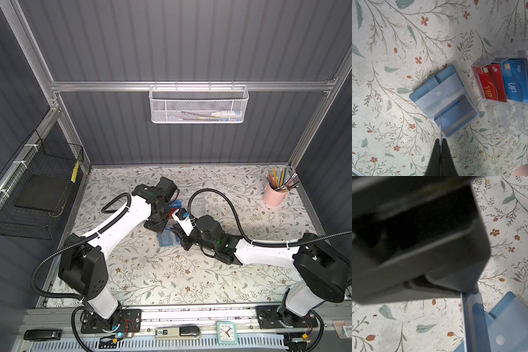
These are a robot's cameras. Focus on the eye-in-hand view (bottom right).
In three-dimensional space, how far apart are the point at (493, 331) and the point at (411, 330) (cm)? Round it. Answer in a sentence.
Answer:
The vector from the point at (493, 331) to the point at (411, 330) has a length of 11 centimeters.
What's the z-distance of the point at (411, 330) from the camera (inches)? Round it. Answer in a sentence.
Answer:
The z-distance from the camera to the point at (411, 330) is 11 inches.
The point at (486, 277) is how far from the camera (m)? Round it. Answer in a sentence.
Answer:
In camera coordinates, the point at (486, 277) has a depth of 0.29 meters.
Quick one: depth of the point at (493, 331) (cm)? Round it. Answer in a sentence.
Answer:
The distance between the lens and the point at (493, 331) is 22 centimeters.
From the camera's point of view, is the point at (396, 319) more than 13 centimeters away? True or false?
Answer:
true
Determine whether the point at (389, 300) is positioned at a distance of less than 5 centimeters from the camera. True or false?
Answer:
false
